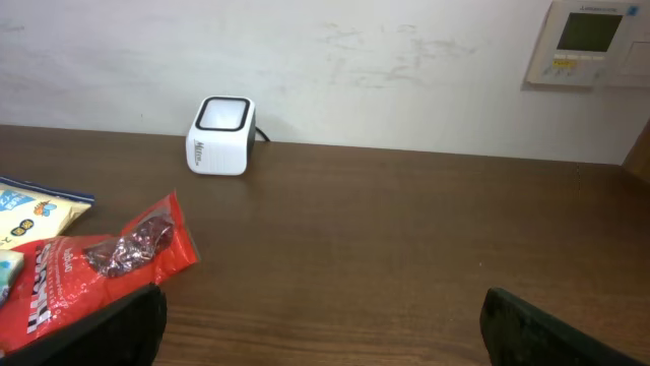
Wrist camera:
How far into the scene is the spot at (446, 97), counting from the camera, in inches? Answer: about 22.5 inches
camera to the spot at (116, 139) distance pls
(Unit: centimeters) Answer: about 59.8 centimeters
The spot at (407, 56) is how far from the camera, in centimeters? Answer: about 54.0 centimeters
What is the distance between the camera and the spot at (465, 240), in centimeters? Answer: about 40.0 centimeters
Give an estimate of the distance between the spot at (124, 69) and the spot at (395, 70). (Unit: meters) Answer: about 0.470 meters
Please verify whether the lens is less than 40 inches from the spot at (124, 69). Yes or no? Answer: yes
